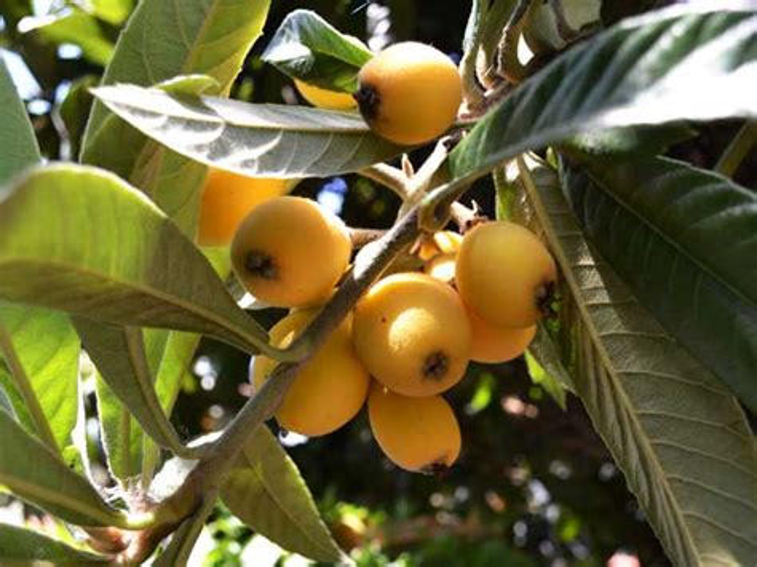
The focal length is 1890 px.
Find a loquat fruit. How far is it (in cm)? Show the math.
Position in the image: (317, 379)
Edge pixels: (297, 312), (332, 430)
Span in pixels = sqrt((332 - 297)^2 + (430 - 312)^2) = 123 px
Real span: about 4.0 cm
Depth = focal length * real span / span in pixels = 1890 * 4.0 / 123 = 61.5 cm
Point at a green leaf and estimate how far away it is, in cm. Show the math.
Position in the image: (251, 133)
Edge pixels: (95, 95), (395, 155)
Span in pixels = sqrt((395 - 95)^2 + (155 - 95)^2) = 306 px
Real span: about 9.6 cm
Depth = focal length * real span / span in pixels = 1890 * 9.6 / 306 = 59.3 cm
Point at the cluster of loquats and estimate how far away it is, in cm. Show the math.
Position in the image: (396, 307)
Edge pixels: (361, 71), (419, 470)
Span in pixels = sqrt((419 - 361)^2 + (470 - 71)^2) = 403 px
Real span: about 12.9 cm
Depth = focal length * real span / span in pixels = 1890 * 12.9 / 403 = 60.5 cm
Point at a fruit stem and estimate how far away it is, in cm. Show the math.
Position in the image: (273, 388)
Edge pixels: (139, 555), (414, 210)
Span in pixels = sqrt((414 - 139)^2 + (555 - 210)^2) = 441 px
Real span: about 14.0 cm
Depth = focal length * real span / span in pixels = 1890 * 14.0 / 441 = 60.0 cm
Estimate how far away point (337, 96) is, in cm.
69.4
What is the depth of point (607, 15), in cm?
71.2
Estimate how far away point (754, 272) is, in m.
0.574
